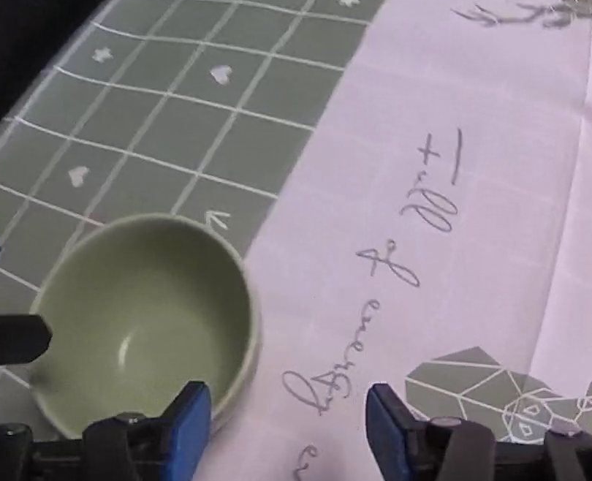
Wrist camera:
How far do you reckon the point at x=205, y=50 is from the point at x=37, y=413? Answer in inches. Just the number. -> 9.7
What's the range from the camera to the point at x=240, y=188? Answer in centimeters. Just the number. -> 29.0
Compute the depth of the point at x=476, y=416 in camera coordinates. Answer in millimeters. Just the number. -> 217
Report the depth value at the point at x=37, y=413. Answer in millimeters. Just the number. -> 245
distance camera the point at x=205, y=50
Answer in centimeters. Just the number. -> 34.8
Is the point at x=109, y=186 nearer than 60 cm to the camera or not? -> Yes.
